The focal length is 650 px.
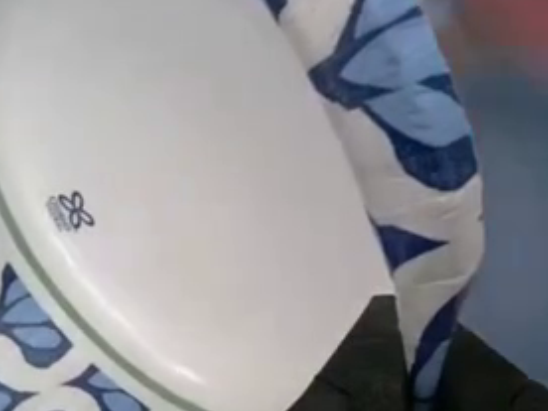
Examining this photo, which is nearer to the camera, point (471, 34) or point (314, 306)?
point (314, 306)

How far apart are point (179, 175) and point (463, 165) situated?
99mm

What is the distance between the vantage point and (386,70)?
0.238 ft

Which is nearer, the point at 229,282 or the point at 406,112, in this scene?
the point at 406,112

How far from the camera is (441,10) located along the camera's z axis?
293 millimetres

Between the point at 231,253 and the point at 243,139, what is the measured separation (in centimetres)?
3.1

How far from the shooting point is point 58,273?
0.623 ft

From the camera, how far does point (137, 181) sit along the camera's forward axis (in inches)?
6.70

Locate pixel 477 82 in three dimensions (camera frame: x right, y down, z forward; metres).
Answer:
(0.091, -0.055, 0.281)

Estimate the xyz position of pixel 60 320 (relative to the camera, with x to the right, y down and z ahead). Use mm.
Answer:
(-59, 33, 188)

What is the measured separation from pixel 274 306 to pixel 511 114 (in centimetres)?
17.2

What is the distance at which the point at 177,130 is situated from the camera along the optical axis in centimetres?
15.7

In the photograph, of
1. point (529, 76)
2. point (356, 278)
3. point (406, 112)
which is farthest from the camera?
point (529, 76)

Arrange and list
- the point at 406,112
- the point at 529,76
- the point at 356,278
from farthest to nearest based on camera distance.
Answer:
the point at 529,76
the point at 356,278
the point at 406,112

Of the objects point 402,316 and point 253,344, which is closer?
point 402,316

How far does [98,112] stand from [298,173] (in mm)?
58

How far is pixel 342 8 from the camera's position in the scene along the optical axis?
2.85 inches

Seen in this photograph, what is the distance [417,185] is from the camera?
75 millimetres

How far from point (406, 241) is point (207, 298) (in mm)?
101

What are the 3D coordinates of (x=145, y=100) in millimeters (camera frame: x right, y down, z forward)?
(-30, -25, 158)

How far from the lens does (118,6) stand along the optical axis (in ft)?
0.49

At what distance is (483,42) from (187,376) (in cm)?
19.7

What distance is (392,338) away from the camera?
8.6 centimetres
